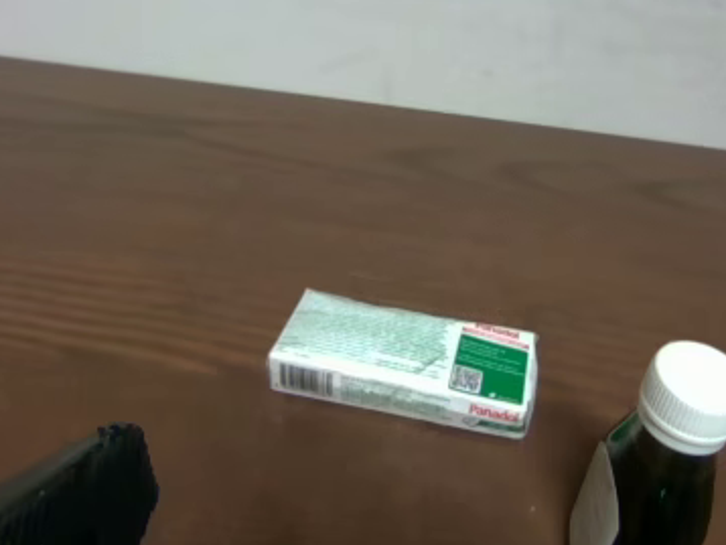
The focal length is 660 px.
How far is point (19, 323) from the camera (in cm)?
33.3
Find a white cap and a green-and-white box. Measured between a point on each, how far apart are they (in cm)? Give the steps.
White cap: pixel (694, 400), depth ~ 19.3 cm
Green-and-white box: pixel (410, 363), depth ~ 30.4 cm
Difference across the image ~ 9.1 cm
Depth difference = 30.4 - 19.3 = 11.1 cm
Distance = sqrt(difference across the image**2 + depth difference**2) = sqrt(9.1**2 + 11.1**2) = 14.4 cm
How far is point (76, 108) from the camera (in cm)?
54.7
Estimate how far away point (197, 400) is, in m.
0.31
